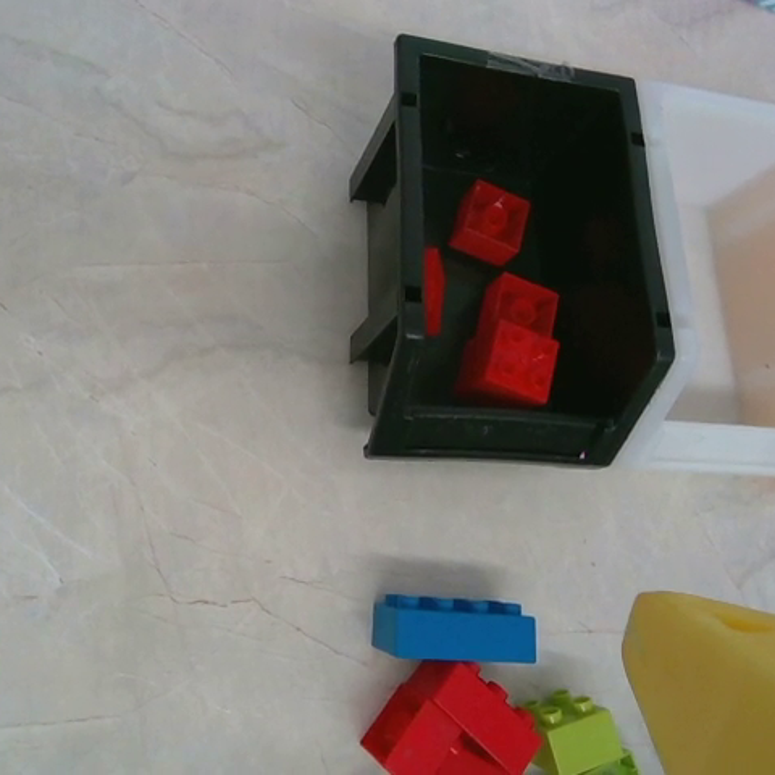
- Which way should I slide the crop box to centre the green lego at (578, 737), left or right?
- Right
- Wedging a spacer between the blue lego at (456, 628) and the green lego at (578, 737), should it be placed just right or left of the green lego at (578, 737) in the image?
- Left
